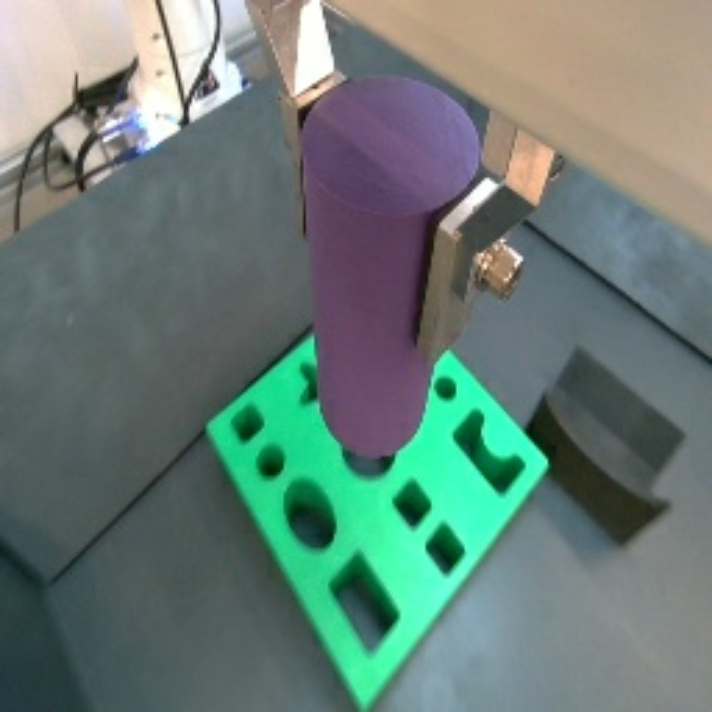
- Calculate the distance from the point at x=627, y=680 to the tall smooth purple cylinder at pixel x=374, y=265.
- They're about 402 millimetres apart.
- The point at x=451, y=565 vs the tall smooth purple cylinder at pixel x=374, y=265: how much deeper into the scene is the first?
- Depth difference is 278 millimetres.
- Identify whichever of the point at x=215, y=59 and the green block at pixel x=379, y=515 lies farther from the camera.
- The point at x=215, y=59 is further.
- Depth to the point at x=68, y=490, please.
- Its depth is about 385 millimetres.
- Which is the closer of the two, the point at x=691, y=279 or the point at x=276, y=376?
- That would be the point at x=276, y=376.
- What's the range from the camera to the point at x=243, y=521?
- Depth: 421 millimetres.
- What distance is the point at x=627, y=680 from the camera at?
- 363 millimetres from the camera.
